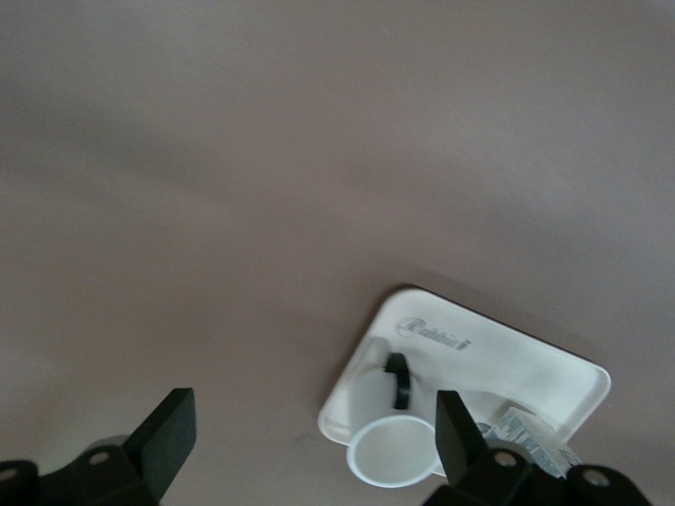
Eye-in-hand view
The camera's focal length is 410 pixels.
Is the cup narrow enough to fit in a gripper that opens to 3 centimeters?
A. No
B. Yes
A
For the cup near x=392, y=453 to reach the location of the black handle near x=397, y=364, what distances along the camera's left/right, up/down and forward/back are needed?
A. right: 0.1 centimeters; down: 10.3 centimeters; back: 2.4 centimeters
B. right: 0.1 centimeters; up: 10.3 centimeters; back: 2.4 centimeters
B
